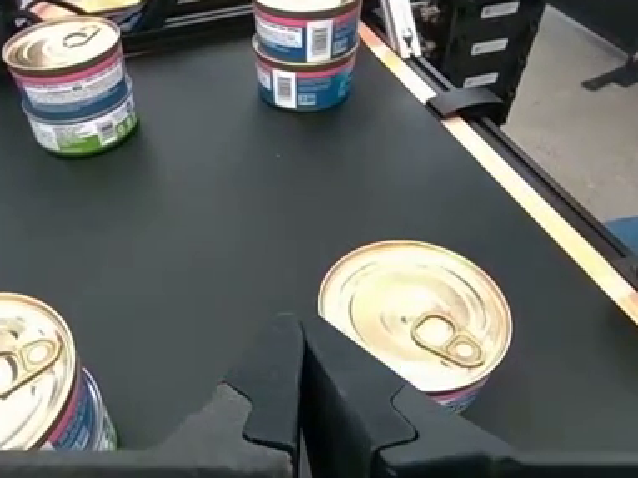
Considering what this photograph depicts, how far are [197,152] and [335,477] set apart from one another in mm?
360

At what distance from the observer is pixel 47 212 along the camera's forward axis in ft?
1.171

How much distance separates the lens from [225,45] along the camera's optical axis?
53.3 centimetres

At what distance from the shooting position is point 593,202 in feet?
5.504

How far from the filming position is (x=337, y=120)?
0.441m

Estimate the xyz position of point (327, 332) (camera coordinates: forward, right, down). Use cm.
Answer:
(9.6, 0.1, 1.7)

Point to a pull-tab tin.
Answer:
(417, 315)

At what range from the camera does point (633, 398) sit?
0.904ft

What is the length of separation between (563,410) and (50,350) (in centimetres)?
23.3

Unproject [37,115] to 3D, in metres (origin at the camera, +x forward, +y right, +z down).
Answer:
(0.376, -0.208, -0.092)

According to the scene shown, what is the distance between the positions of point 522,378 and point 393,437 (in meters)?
0.240

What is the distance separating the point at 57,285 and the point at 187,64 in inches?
10.94

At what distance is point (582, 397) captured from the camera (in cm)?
27.5

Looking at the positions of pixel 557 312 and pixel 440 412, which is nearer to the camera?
pixel 440 412

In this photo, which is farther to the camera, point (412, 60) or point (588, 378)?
point (412, 60)

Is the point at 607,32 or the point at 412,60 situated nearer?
the point at 412,60

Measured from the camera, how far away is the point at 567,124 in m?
1.973

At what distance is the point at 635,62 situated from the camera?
2273 mm
